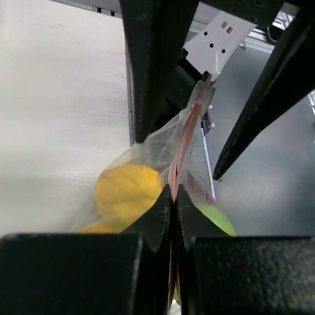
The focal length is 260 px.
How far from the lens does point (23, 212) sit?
367mm

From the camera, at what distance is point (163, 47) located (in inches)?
4.18

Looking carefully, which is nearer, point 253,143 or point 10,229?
point 10,229

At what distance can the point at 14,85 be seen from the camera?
43.6 cm

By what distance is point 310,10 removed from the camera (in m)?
0.073

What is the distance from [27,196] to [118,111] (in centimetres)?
20.9

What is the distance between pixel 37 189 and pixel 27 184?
1.5cm

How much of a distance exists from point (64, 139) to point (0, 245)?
1.357 feet

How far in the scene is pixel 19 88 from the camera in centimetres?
43.7

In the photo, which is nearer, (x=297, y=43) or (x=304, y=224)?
(x=297, y=43)

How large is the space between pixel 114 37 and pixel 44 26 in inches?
5.26

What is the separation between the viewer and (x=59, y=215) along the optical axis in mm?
380

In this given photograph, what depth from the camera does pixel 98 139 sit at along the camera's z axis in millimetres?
447

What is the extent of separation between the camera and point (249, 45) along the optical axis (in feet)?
2.340

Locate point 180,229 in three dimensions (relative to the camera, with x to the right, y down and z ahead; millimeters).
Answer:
(8, 25, 88)

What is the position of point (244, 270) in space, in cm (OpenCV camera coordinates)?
(1.1, 1.4, 3.1)

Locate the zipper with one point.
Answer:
[184,141]

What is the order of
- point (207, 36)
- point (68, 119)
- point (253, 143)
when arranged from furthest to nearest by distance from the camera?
point (253, 143)
point (68, 119)
point (207, 36)
